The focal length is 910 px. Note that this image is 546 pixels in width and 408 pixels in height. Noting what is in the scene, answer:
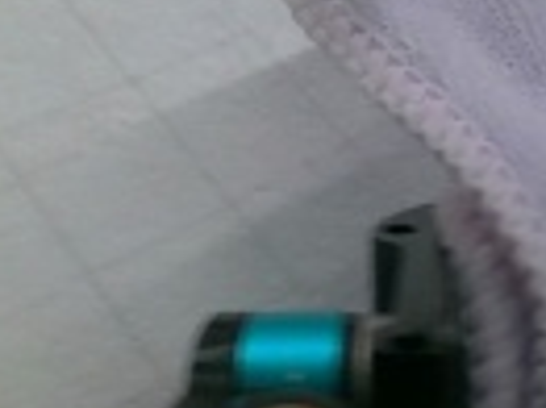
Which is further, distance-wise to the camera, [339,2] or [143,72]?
[143,72]

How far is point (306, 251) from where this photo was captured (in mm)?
117

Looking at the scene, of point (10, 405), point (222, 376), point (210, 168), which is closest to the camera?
point (222, 376)

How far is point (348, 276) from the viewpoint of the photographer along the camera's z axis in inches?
4.53

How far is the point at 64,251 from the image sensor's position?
0.114m

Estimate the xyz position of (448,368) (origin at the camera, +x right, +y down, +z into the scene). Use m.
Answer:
(0.014, 0.013, 0.069)

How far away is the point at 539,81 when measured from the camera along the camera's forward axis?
0.105 metres

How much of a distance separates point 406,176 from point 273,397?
5.8 centimetres

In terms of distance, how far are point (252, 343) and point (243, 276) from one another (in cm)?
3.5

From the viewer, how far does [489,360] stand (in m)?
0.084

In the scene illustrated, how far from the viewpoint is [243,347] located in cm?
7.9

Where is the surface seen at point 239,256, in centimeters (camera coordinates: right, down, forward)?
(-0.4, 0.7, 11.6)

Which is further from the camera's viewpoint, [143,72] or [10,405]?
[143,72]

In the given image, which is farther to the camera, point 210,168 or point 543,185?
point 210,168

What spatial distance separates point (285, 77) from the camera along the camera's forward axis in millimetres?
133

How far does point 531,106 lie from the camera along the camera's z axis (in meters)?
0.101

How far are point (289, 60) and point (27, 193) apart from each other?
42 mm

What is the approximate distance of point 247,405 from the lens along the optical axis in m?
0.071

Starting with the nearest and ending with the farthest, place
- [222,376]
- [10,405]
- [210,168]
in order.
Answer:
[222,376] → [10,405] → [210,168]

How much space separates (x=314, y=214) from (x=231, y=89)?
23 mm

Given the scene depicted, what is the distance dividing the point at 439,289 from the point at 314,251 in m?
0.039

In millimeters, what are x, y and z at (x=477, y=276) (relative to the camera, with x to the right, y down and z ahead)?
(20, 7, 87)
